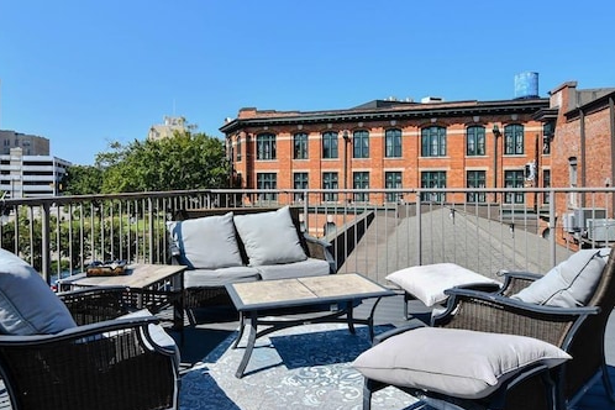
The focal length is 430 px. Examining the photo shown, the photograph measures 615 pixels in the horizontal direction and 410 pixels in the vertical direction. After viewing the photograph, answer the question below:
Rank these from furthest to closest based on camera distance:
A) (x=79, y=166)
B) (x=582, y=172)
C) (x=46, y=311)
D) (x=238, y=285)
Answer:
(x=79, y=166) > (x=582, y=172) > (x=238, y=285) > (x=46, y=311)

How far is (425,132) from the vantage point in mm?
29810

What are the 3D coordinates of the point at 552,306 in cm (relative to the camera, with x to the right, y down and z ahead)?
(111, 46, 206)

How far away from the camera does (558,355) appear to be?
5.85ft

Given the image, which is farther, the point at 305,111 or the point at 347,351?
the point at 305,111

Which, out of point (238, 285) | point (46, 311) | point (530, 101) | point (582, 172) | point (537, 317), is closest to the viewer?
point (46, 311)

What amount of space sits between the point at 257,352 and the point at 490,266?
174 inches

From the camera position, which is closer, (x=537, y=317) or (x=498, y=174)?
(x=537, y=317)

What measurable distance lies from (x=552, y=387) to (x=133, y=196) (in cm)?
342

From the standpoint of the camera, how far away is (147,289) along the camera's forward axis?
107 inches

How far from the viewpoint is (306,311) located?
2880 mm

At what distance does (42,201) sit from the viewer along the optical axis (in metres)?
2.76

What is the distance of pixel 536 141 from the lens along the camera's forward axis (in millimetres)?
28430

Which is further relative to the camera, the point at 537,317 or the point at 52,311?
the point at 537,317

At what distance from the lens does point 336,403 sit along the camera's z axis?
235 centimetres

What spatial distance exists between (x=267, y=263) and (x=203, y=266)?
1.98 feet

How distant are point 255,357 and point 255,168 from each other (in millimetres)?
29604

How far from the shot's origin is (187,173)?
33355mm

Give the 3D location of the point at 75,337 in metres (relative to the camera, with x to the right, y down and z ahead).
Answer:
(-0.89, 0.51, 1.61)

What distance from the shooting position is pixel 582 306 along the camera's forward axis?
204cm

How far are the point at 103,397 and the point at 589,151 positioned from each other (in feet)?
57.1

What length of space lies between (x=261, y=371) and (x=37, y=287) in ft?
4.89

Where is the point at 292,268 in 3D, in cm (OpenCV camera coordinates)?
(-15, 57, 392)
